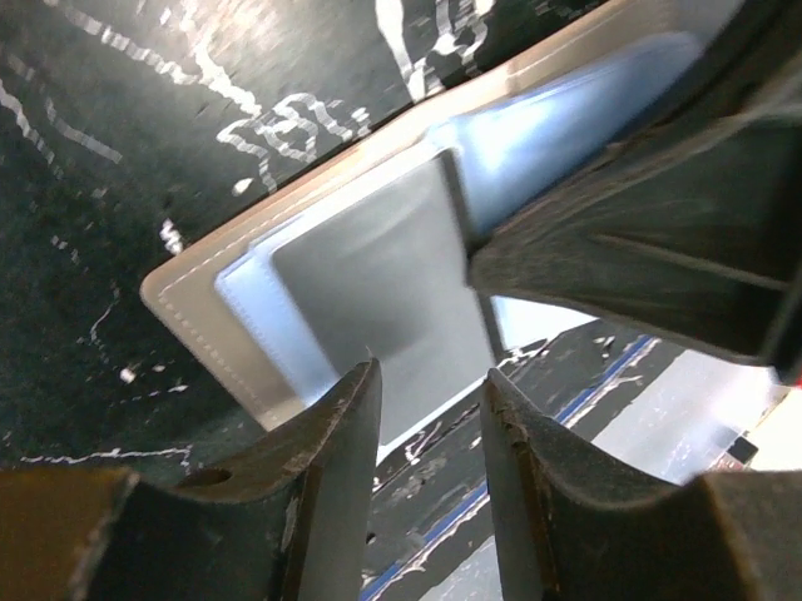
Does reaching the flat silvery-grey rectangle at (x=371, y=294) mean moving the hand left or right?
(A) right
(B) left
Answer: B
